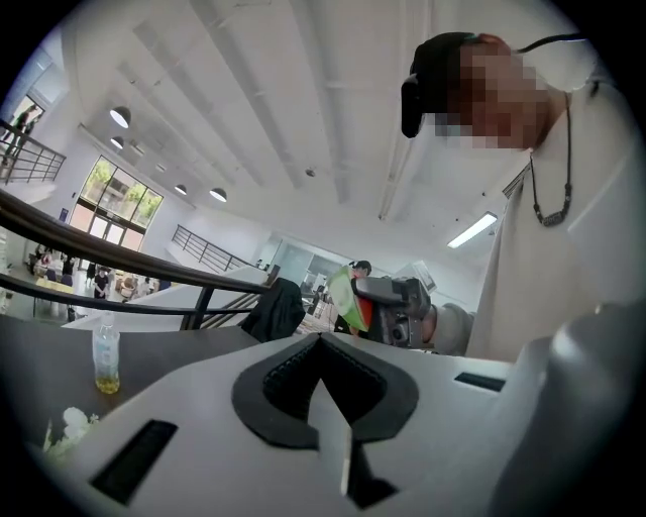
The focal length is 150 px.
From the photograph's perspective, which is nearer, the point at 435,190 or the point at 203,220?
the point at 435,190

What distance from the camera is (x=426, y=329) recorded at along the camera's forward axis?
0.232 m

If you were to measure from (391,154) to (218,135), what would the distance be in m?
3.873

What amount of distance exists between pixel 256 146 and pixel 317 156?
1630 millimetres

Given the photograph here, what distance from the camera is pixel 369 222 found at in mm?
3820

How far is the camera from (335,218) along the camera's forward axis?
408.4 centimetres

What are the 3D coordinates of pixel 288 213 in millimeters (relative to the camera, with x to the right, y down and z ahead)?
(-969, -1344, 4456)

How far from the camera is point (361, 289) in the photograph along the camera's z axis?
0.186m

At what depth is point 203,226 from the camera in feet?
16.719

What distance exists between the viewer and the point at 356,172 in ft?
9.624

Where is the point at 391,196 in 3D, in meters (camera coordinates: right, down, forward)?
(1.405, -1.226, 2.755)

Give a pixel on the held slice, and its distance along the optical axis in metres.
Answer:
(350, 302), 0.193 metres

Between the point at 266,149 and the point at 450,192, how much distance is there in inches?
158.27

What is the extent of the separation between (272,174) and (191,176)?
3.762 meters

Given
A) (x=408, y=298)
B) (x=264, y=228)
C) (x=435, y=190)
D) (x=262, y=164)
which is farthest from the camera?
(x=264, y=228)

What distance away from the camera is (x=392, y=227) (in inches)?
143.57

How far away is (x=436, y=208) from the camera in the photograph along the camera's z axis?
8.349ft

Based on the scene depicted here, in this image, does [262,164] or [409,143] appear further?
[262,164]
